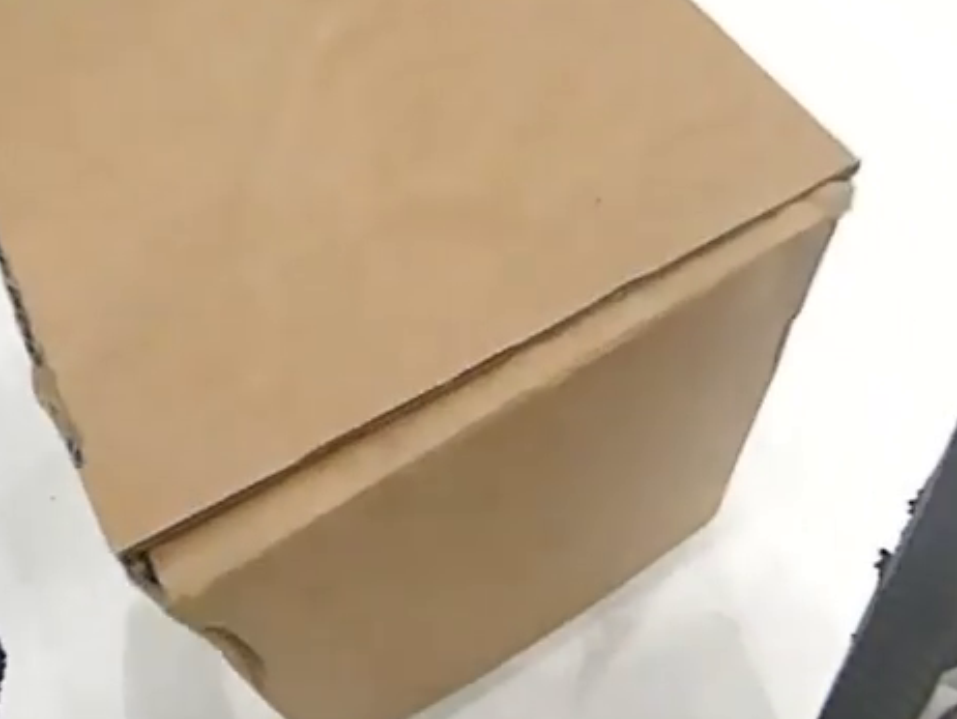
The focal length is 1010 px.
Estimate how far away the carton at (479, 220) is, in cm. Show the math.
Physical size ≈ 8.1 cm
Edge pixels: (53, 424), (773, 81)
Apparent size = √((773 - 53)² + (424 - 81)²) = 798 px
Distance from the camera = focal length · physical size / apparent size = 1010 · 8.1 / 798 = 10.3 cm
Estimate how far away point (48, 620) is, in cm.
17.7
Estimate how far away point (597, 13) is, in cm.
11.2
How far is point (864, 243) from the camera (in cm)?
19.6
